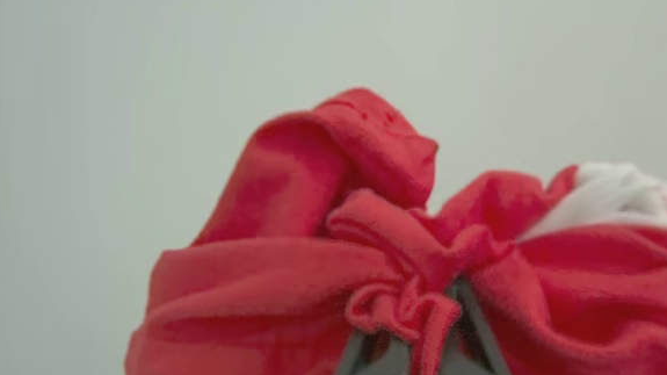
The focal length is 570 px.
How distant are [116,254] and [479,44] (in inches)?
16.55

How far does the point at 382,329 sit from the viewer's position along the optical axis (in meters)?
0.09

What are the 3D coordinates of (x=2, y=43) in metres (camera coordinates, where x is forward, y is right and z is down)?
(0.422, -0.224, -0.097)

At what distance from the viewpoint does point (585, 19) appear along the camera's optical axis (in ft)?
2.25

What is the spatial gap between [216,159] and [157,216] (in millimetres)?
69

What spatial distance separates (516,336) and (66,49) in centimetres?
43.2

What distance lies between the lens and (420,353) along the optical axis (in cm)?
8.5

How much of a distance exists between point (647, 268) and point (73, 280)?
18.24 inches

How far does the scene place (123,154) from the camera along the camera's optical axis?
0.47 m

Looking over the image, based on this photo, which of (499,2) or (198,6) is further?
(499,2)

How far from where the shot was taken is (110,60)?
0.46 metres

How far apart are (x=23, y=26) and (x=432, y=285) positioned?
42.0 cm

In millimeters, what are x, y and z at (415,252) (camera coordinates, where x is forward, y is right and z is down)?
(99, 15, 11)

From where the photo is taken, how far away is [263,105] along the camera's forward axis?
519mm

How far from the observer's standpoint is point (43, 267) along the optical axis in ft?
1.50

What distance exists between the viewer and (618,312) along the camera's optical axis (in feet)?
0.28

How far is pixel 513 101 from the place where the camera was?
66.2 centimetres

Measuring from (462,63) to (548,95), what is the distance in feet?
0.48

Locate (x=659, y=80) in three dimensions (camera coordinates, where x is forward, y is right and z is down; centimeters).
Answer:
(78.4, 47.3, -15.8)
